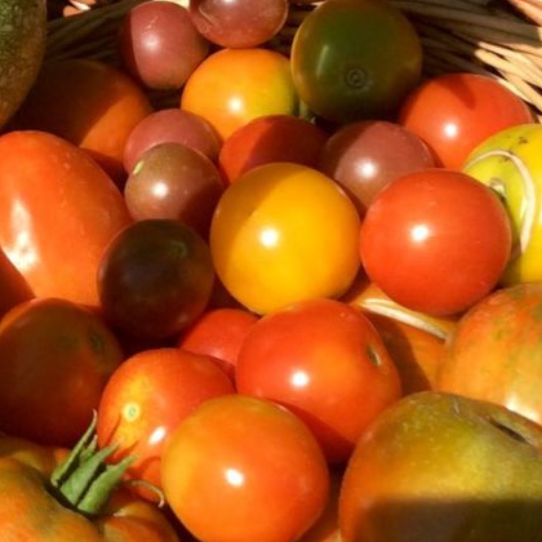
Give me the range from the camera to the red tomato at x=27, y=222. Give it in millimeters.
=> 575 mm
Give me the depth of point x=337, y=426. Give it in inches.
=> 20.1 in
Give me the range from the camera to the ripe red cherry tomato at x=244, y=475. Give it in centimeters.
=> 48.3 cm
